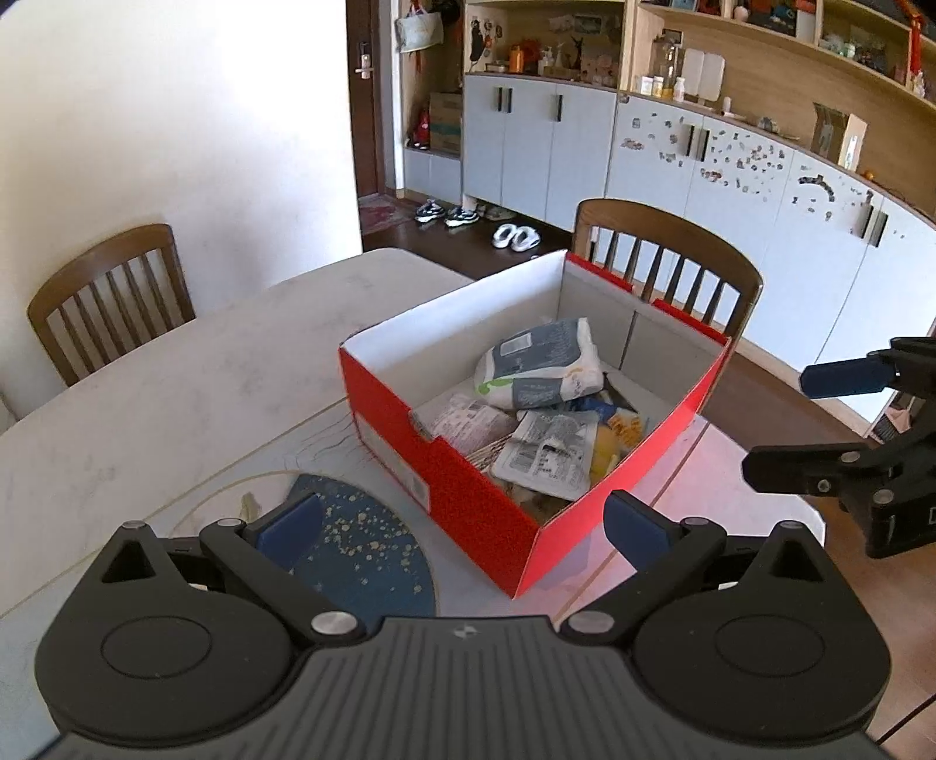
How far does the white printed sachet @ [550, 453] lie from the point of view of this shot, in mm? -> roughly 306 mm
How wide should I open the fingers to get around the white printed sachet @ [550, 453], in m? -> roughly 0.067 m
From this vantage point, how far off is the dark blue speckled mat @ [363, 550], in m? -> roughly 0.317 m
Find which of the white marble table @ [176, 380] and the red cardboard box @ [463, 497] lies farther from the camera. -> the white marble table
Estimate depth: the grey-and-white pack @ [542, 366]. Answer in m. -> roughly 0.391 m
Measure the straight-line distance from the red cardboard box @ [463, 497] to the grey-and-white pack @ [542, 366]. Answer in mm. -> roughly 165 mm
